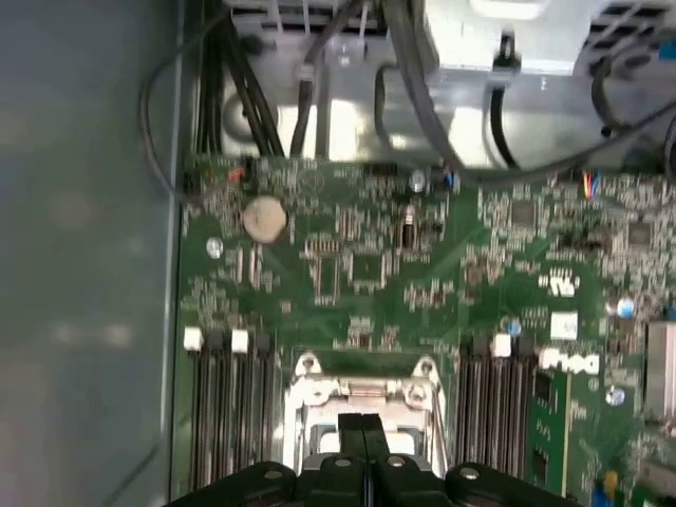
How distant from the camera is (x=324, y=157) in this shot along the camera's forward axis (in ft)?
0.699

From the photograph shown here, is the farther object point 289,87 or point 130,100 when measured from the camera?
point 289,87

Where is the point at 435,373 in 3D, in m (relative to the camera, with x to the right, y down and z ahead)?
(0.047, 0.054, 0.197)

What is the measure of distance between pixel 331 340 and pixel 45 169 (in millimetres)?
132

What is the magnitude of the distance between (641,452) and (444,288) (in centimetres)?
12.5

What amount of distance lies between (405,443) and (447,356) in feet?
0.145

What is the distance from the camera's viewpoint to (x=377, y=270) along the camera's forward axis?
19.9cm

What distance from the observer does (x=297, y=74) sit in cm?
21.2

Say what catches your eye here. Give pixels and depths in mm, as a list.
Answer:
- green motherboard (359,264): 199 mm

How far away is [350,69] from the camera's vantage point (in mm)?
213

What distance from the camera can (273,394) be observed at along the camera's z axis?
0.196 meters

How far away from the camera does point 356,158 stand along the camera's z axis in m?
0.213

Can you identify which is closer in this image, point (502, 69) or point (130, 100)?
point (502, 69)

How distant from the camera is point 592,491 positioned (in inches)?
7.88

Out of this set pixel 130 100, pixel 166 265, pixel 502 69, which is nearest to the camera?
pixel 502 69

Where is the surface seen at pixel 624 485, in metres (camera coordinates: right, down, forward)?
(0.129, 0.101, 0.185)

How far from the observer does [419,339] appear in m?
0.199

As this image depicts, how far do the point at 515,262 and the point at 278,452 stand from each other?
14.4cm
